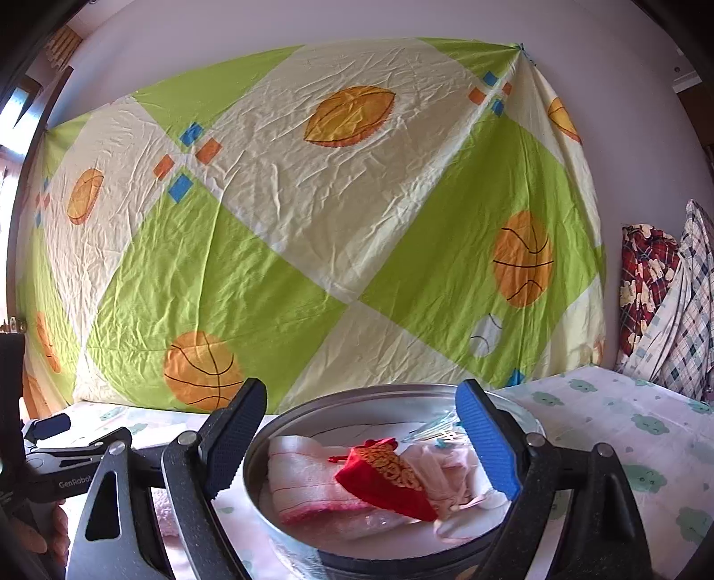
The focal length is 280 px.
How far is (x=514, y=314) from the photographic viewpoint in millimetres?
413

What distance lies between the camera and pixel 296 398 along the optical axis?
0.417 m

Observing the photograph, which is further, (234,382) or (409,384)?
(234,382)

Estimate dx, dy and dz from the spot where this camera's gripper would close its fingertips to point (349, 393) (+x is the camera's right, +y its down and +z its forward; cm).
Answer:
(-1.5, 7.4, 21.2)

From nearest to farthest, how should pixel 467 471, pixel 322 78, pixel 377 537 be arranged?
pixel 377 537
pixel 467 471
pixel 322 78

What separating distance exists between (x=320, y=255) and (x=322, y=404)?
197 millimetres

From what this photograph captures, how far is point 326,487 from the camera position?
190 mm

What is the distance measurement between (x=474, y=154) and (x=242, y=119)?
38.0cm

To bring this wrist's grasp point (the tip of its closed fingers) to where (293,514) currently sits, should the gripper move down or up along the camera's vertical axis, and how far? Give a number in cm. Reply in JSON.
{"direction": "down", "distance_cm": 12.1}

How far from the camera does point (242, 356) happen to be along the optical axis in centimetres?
37.9

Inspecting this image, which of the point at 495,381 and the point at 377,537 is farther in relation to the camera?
the point at 495,381

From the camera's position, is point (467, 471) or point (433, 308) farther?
point (433, 308)

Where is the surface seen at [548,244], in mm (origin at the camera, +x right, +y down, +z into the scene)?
(338, -113, 400)

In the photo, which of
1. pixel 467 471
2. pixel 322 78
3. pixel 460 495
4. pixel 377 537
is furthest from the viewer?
pixel 322 78

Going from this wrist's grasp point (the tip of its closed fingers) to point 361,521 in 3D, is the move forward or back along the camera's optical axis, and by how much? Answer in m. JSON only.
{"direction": "forward", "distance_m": 0.035}

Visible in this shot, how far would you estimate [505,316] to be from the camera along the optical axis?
0.412m

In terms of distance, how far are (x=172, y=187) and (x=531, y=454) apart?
1.656 ft

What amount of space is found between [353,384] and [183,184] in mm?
424

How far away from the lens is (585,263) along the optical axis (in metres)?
0.379

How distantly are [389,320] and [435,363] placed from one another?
10.5 cm

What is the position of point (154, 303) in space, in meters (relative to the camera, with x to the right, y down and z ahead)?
(-0.328, -0.007, 0.348)

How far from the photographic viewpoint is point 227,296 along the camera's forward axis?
0.357m

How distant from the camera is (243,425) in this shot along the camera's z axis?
0.298 ft

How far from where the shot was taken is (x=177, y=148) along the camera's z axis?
0.327 m

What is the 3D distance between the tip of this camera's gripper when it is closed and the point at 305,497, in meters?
0.129

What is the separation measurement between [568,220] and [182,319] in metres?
0.687

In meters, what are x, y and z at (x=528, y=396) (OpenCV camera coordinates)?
(0.275, 0.146, 0.370)
